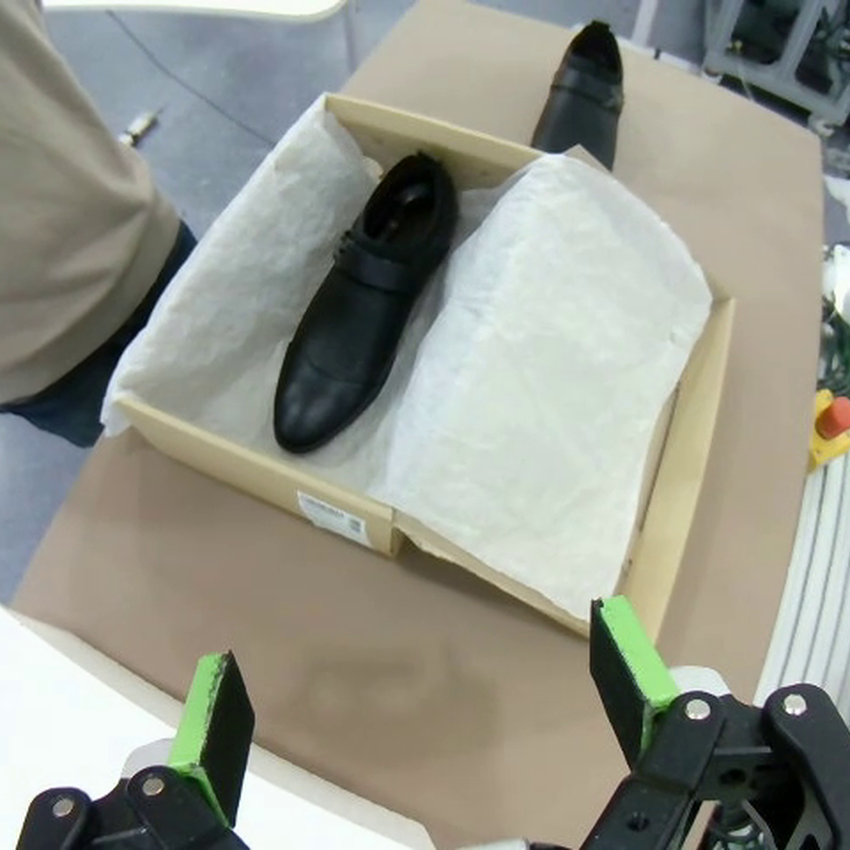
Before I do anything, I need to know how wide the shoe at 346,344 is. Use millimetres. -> 75 mm
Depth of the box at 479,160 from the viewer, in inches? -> 20.5 in
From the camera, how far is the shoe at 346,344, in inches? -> 19.7 in
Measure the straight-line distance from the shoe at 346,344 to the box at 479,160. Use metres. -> 0.205 m
